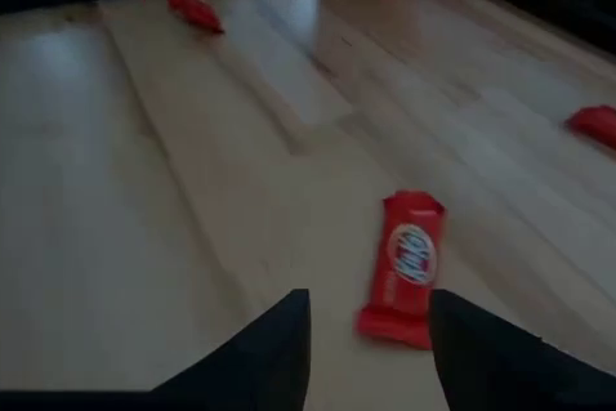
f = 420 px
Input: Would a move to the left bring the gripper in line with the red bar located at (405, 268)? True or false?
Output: False.
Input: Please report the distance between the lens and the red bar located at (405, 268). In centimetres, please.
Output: 20.2 cm.
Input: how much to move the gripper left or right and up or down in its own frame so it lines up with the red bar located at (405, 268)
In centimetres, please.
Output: 2.3 cm to the right and 3.0 cm down.
